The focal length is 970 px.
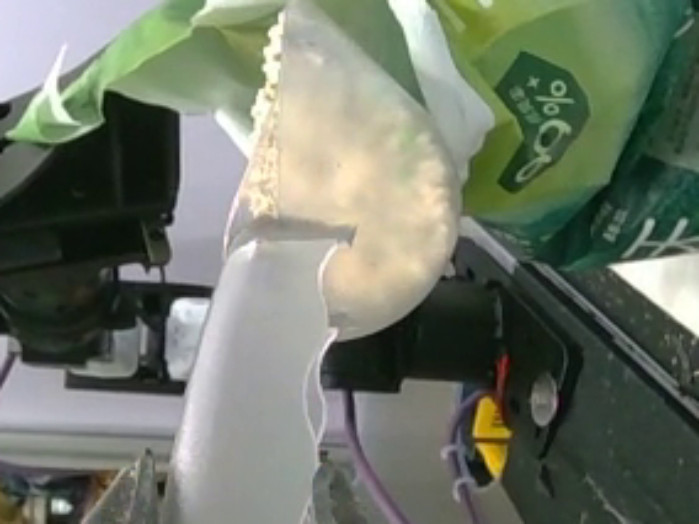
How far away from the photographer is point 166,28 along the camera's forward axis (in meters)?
0.295

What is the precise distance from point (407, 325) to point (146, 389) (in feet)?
0.895

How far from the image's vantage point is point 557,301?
551 mm

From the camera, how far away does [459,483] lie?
653 mm

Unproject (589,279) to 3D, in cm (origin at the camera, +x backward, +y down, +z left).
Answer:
(-53.6, 1.0, -12.9)

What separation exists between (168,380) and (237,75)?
0.486 metres

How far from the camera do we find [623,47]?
0.268 m

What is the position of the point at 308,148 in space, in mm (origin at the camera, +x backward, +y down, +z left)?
(-192, -22, 8)

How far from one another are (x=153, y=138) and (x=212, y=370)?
0.799 feet

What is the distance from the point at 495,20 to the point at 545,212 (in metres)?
0.064

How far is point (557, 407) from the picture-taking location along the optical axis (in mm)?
531

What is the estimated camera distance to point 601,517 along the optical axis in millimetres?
477

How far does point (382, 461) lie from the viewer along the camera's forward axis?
2.774 feet

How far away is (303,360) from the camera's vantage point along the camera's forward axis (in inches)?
5.96

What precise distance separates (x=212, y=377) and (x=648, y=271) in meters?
0.357

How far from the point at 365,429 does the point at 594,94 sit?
67.0 cm

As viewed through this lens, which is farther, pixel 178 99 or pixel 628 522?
pixel 628 522

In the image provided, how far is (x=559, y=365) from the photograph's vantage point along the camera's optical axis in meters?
0.530

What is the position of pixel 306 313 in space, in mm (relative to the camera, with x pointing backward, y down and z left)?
(-161, 9, 7)
